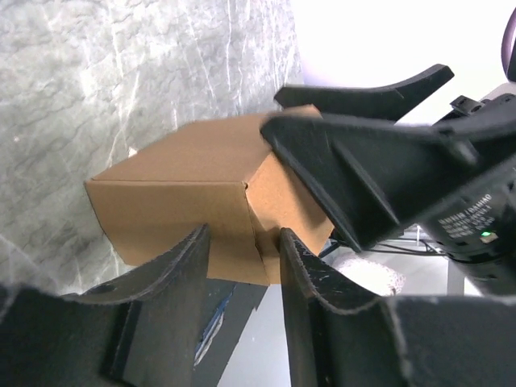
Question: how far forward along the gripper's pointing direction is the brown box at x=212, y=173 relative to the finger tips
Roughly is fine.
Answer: 24 millimeters.

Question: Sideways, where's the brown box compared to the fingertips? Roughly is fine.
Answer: Left: 16 millimeters.

